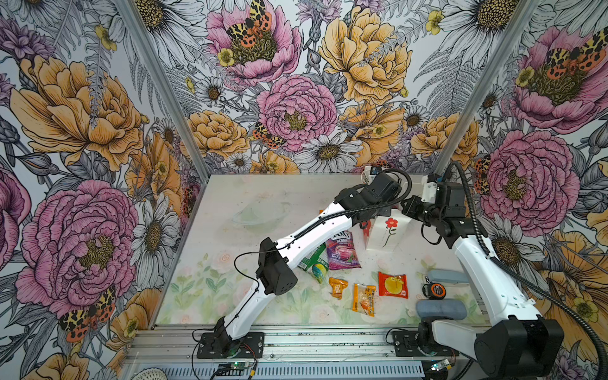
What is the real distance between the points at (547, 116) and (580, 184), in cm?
21.5
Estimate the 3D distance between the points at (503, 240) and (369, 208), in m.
0.621
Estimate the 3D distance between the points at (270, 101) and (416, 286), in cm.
90.2
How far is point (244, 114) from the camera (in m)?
1.008
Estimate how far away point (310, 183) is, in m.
1.205
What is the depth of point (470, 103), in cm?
96.7
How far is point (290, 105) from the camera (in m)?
0.982
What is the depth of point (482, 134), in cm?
95.8
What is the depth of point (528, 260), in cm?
75.6
